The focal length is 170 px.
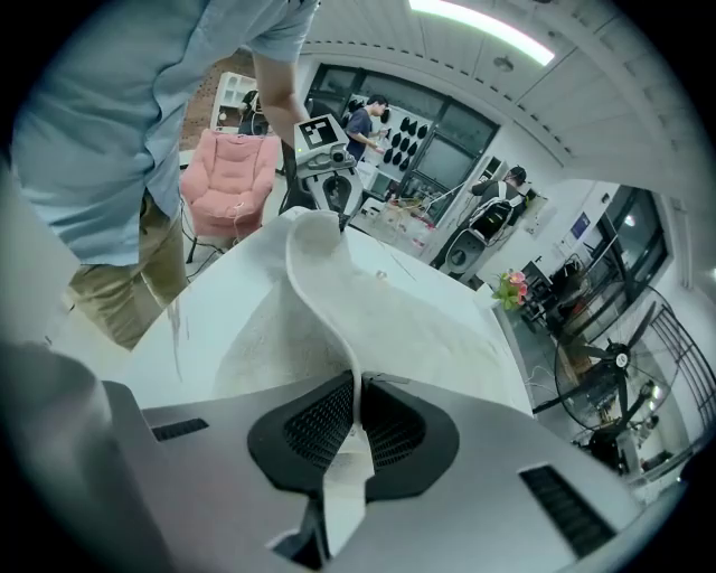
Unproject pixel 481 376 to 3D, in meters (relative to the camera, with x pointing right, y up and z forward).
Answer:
(0.238, -0.170, 0.264)

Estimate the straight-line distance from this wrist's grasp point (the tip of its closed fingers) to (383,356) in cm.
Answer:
12.3

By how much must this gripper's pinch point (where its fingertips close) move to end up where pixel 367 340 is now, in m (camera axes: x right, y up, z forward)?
(0.019, -0.017, 0.117)

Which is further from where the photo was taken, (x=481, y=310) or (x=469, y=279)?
(x=469, y=279)

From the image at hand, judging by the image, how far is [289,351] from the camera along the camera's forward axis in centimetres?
16.7

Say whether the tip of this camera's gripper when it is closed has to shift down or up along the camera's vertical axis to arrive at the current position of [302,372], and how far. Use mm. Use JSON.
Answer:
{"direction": "down", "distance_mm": 32}

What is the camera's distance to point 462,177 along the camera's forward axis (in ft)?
7.586

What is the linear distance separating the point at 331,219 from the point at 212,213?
1.104 meters

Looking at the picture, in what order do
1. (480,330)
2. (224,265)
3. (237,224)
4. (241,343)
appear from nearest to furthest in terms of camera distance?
(241,343) < (224,265) < (480,330) < (237,224)

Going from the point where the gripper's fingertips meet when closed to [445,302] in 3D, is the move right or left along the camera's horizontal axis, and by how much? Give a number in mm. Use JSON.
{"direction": "right", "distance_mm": 220}

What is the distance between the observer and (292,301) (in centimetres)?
21.3

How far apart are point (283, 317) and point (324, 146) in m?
0.268

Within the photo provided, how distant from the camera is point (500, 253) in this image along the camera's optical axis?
82.73 inches

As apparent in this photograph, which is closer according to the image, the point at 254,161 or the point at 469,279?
the point at 254,161

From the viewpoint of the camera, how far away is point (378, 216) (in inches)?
103.04

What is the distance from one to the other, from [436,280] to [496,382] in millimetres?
292

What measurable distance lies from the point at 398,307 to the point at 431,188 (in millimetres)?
3158

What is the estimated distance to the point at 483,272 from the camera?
233.6cm

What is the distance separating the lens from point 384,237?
2.500 m

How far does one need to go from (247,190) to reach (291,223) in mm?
1126

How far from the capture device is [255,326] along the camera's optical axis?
0.173m

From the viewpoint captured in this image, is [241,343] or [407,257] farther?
[407,257]

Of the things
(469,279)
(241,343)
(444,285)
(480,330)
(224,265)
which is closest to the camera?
(241,343)

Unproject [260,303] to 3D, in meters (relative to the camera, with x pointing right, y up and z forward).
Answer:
(-0.124, -0.018, 0.195)

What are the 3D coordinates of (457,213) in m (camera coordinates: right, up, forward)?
(1.404, 1.089, 2.107)

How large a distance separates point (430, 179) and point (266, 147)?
2.606 m

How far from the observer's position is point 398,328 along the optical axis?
0.866ft
